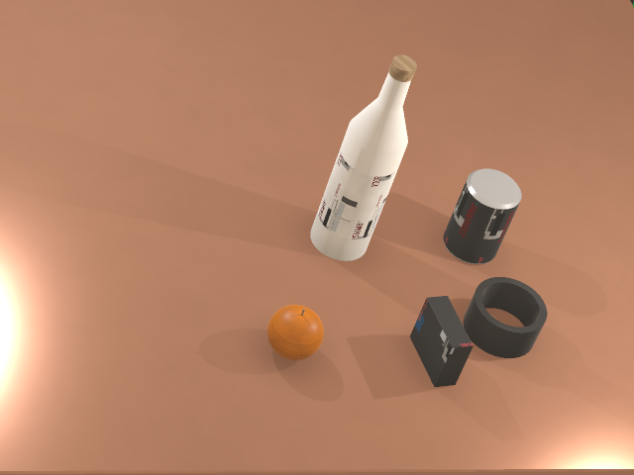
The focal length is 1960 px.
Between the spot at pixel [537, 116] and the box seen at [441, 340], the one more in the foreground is the box seen at [441, 340].
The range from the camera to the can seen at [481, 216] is 8 ft.
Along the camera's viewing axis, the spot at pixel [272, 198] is 8 ft out.
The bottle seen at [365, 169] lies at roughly 8 ft from the camera.
